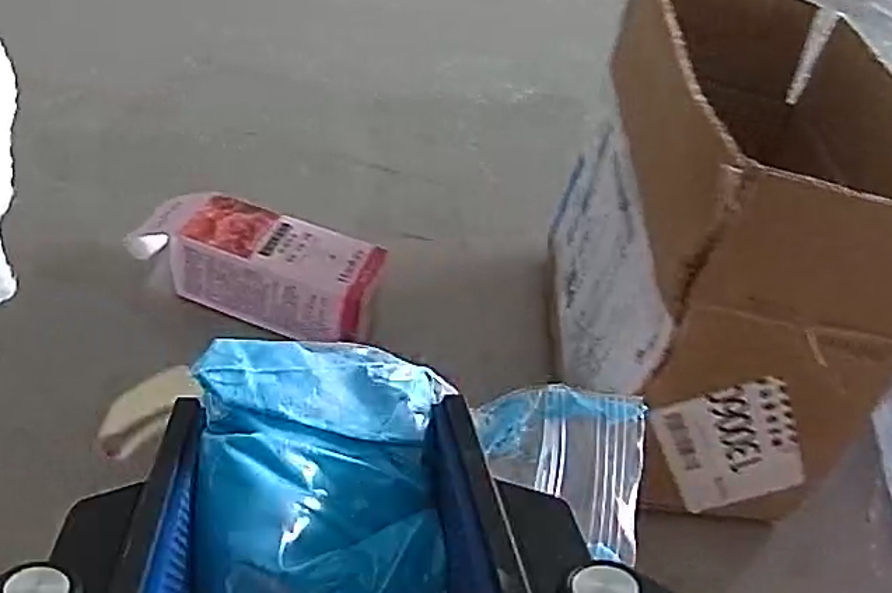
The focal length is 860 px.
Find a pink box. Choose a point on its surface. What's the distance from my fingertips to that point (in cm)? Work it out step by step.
Where the fingertips would meet: at (330, 457), depth ~ 12.9 cm
Pink box: at (277, 260), depth ~ 29.0 cm
Ahead = object depth - fingertip depth = 29.0 - 12.9 = 16.1 cm
Right of the fingertips ~ -1.6 cm
Down from the fingertips ~ -2.3 cm
Straight-line distance = sqrt(ahead**2 + right**2 + down**2) = sqrt(16.1**2 + (-1.6)**2 + (-2.3)**2) = 16.3 cm
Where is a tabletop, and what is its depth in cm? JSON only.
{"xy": [324, 27], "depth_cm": 50.0}
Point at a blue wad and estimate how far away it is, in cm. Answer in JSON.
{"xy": [310, 487], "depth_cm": 10.0}
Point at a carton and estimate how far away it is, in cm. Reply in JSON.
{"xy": [758, 195], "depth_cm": 16.9}
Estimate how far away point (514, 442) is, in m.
0.12
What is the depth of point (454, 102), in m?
0.44
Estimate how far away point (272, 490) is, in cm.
9.9
